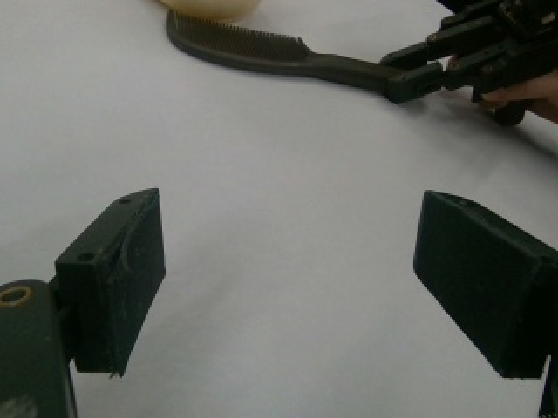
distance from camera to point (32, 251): 0.135 m.
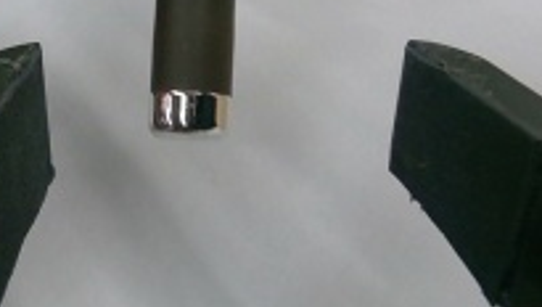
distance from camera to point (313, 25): 0.275 m.
